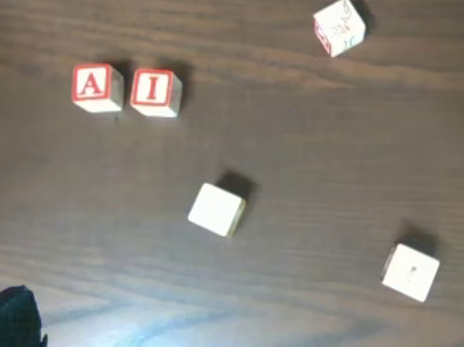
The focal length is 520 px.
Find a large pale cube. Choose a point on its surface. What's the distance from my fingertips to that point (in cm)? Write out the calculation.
Where the fingertips would meet: at (280, 326), depth: about 9.5 cm
Large pale cube: at (410, 266), depth: about 35.6 cm
Ahead = object depth - fingertip depth = 35.6 - 9.5 = 26.1 cm
Right of the fingertips: about 9.0 cm
Down from the fingertips: about 5.5 cm
Straight-line distance = sqrt(ahead^2 + right^2 + down^2) = sqrt(26.1^2 + 9.0^2 + 5.5^2) = 28.2 cm
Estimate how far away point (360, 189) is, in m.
0.401
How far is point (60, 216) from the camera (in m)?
0.414
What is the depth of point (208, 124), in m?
0.422
